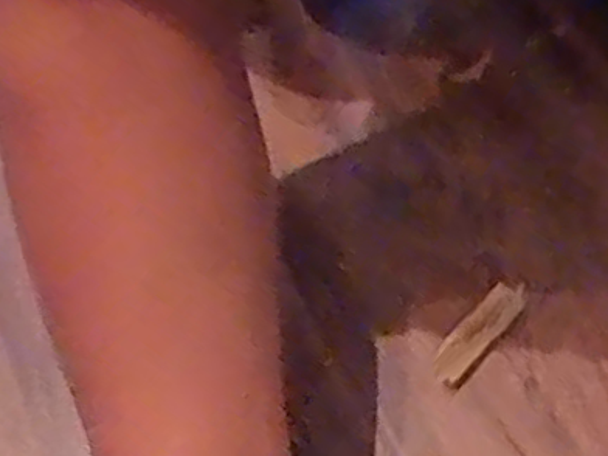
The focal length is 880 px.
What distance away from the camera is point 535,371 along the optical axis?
435 mm

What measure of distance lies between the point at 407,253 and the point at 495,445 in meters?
0.112

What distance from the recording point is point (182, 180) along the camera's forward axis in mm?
329

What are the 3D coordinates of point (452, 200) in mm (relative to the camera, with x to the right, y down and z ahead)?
(82, -15, 486)

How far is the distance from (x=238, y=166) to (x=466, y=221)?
181mm

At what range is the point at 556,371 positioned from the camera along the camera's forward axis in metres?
0.435

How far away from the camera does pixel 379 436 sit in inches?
16.59

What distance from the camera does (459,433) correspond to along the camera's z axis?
41.7 cm

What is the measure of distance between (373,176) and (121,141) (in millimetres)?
208

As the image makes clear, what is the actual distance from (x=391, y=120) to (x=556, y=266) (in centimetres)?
13.0

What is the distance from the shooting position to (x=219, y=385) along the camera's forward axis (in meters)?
0.312

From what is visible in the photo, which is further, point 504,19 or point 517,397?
point 504,19

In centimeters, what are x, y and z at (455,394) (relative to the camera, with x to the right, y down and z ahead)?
(7.3, 8.1, 42.6)

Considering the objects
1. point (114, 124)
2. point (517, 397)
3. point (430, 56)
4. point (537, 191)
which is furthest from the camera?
point (430, 56)

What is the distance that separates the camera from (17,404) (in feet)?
1.536

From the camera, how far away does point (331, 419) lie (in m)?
0.428

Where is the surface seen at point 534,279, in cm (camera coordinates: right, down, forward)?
(12.0, 2.7, 45.5)

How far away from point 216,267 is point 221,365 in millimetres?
37

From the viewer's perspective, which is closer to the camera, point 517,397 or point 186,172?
point 186,172

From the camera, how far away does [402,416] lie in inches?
16.69

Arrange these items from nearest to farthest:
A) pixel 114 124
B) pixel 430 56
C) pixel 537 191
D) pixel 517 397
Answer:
pixel 114 124 < pixel 517 397 < pixel 537 191 < pixel 430 56

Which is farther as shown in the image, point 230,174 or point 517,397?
point 517,397

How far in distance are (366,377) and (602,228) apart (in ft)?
0.497
